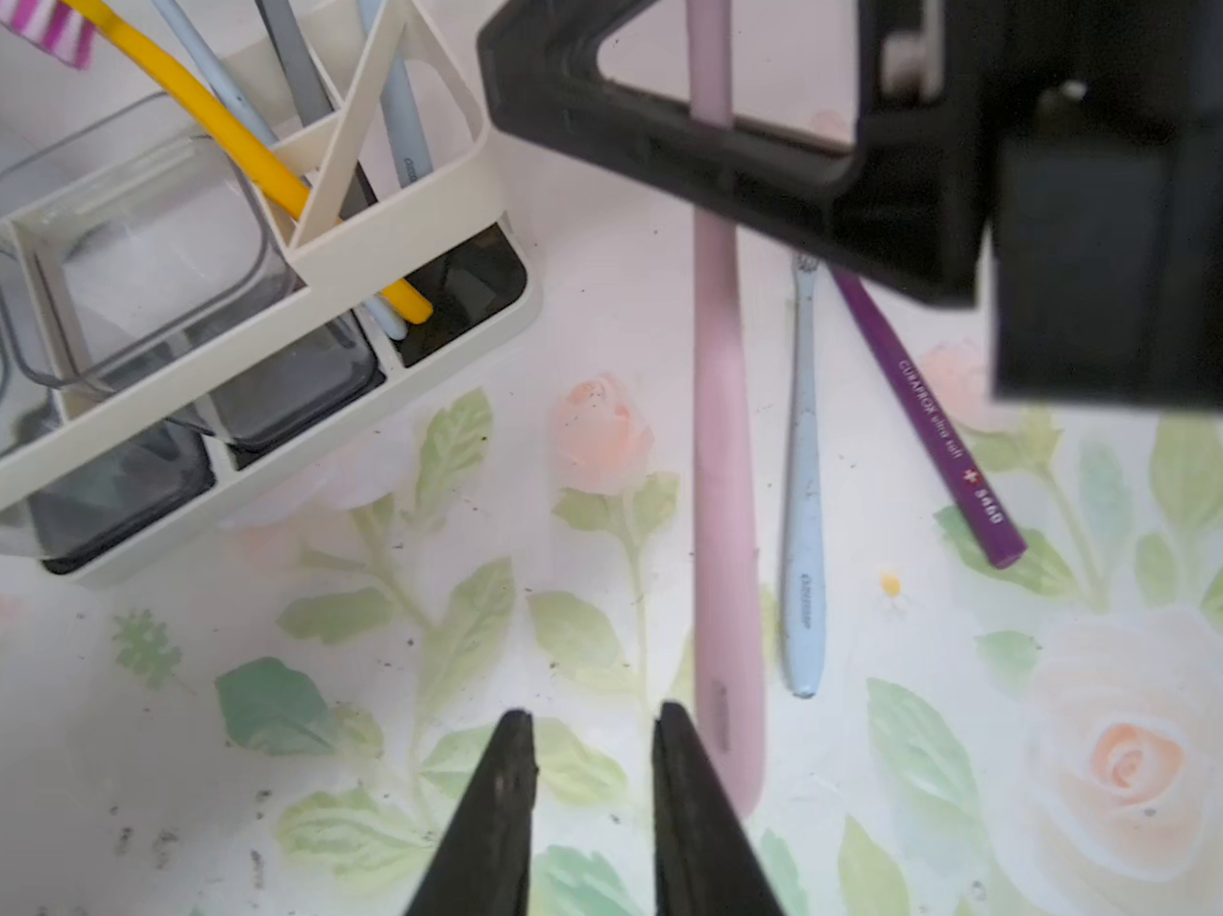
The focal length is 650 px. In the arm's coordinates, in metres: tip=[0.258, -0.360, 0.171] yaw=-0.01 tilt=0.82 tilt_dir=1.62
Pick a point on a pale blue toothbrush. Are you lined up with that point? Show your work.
Pale blue toothbrush: pixel (799, 474)
Going straight down, the gripper lands at: (627, 676)
Offset right in the picture ≈ 0.073 m
Offset up in the picture ≈ 0.073 m
Picture right, in the arm's axes = (cos(yaw), sin(yaw)) = (cos(-0.01), sin(-0.01)) = (1.000, -0.010)
Picture up, in the arm's axes = (-sin(yaw), cos(yaw)) = (0.010, 1.000)
Move = offset right · picture right + offset up · picture up = 0.073 · (1.000, -0.010) + 0.073 · (0.010, 1.000) = (0.074, 0.072) m
Goal = tip + move = (0.258, -0.360) + (0.074, 0.072) = (0.332, -0.288) m
Length of the move = √(0.074² + 0.072²) = 0.103 m
Lined up (within 0.02 m)? 0.103 ≥ 0.02, so no
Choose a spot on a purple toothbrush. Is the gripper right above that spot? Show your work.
Purple toothbrush: pixel (934, 433)
Going straight down, the gripper lands at: (627, 676)
Offset right in the picture ≈ 0.128 m
Offset up in the picture ≈ 0.086 m
Picture right, in the arm's axes = (cos(yaw), sin(yaw)) = (cos(-0.01), sin(-0.01)) = (1.000, -0.010)
Picture up, in the arm's axes = (-sin(yaw), cos(yaw)) = (0.010, 1.000)
Move = offset right · picture right + offset up · picture up = 0.128 · (1.000, -0.010) + 0.086 · (0.010, 1.000) = (0.129, 0.085) m
Goal = tip + move = (0.258, -0.360) + (0.129, 0.085) = (0.387, -0.275) m
Length of the move = √(0.129² + 0.085²) = 0.154 m
Lined up (within 0.02 m)? 0.154 ≥ 0.02, so no
